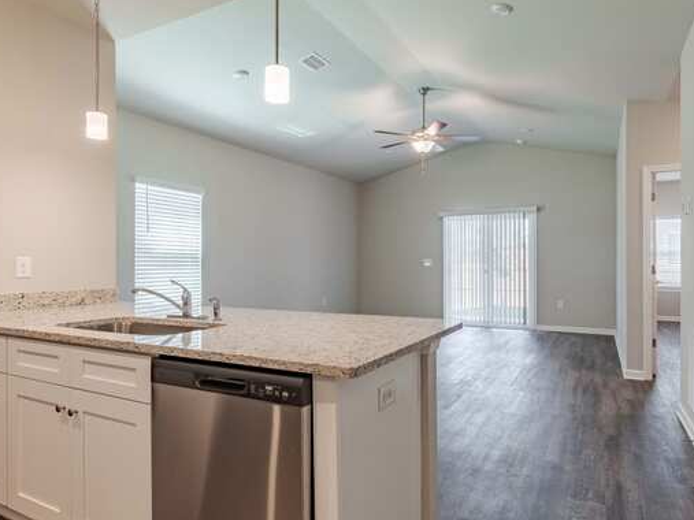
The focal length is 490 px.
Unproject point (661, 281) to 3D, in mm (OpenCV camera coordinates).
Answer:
(6041, 406, 9261)

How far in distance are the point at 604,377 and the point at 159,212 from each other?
509 cm

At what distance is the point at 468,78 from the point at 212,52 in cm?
259

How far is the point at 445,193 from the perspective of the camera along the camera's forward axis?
912 cm

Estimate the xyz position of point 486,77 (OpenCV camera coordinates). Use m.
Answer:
(1.43, -1.87, 4.98)

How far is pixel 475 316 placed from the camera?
884cm

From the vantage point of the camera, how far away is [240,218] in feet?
22.7

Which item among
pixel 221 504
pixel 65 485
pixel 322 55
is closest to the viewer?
pixel 221 504

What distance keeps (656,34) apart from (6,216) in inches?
168

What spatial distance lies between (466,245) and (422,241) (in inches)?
33.3

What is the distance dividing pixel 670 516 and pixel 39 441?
9.08 feet

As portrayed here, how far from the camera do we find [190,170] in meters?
6.12

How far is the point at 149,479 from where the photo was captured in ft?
5.60

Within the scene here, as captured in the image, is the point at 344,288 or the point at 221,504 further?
the point at 344,288

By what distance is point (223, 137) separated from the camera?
6492mm

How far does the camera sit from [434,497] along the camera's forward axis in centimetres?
195

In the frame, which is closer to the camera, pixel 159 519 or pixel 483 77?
pixel 159 519

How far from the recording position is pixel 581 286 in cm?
794

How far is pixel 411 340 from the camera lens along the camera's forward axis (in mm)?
1716

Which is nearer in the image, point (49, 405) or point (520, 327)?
point (49, 405)

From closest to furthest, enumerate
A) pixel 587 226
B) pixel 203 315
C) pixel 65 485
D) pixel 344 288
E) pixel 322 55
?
1. pixel 65 485
2. pixel 203 315
3. pixel 322 55
4. pixel 587 226
5. pixel 344 288

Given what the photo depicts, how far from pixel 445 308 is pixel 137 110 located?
608cm

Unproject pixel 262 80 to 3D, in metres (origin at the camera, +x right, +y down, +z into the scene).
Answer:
(-0.85, -1.81, 4.96)
